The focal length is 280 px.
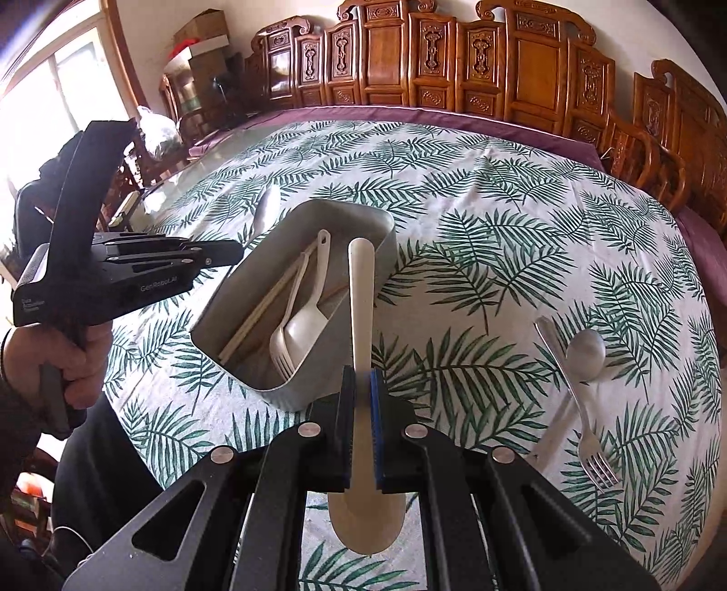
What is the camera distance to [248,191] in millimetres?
466

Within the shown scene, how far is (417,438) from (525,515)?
4.0cm

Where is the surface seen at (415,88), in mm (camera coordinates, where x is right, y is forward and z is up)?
(245, 976, 998)

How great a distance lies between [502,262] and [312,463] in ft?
0.941

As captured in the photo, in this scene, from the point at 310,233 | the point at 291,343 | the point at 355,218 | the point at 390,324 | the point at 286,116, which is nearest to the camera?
the point at 291,343

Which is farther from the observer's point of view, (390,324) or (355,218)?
(355,218)

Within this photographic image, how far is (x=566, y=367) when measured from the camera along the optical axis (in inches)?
7.83

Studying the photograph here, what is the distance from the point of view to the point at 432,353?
0.233 meters

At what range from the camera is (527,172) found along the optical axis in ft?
1.294

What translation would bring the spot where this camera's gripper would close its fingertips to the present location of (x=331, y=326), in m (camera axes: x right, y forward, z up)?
(-0.023, 0.076, 0.022)

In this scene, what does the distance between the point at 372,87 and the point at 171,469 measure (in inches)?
60.49

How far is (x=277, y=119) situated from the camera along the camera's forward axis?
1.214m

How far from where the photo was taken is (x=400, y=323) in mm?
255

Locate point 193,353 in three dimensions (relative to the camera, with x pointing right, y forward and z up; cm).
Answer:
(-18.6, 26.6, -5.1)

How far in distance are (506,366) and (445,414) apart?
2.74 inches

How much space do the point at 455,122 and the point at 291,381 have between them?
3.554 feet

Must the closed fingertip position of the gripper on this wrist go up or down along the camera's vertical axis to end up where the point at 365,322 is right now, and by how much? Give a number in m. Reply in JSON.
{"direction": "up", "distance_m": 0.029}

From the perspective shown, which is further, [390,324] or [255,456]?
[390,324]

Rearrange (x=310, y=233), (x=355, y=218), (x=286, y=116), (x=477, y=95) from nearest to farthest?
1. (x=355, y=218)
2. (x=310, y=233)
3. (x=477, y=95)
4. (x=286, y=116)

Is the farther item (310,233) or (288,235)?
(310,233)

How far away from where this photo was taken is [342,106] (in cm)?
115.4

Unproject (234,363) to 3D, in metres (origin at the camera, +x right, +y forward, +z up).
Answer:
(-0.125, 0.253, -0.055)

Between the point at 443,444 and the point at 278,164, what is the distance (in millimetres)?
596

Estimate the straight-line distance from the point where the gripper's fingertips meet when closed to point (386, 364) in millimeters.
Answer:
107

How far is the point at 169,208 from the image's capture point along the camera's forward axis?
0.517m

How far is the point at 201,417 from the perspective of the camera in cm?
22.2

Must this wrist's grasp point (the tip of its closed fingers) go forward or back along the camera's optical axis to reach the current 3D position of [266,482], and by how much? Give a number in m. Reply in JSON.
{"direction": "back", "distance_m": 0.072}
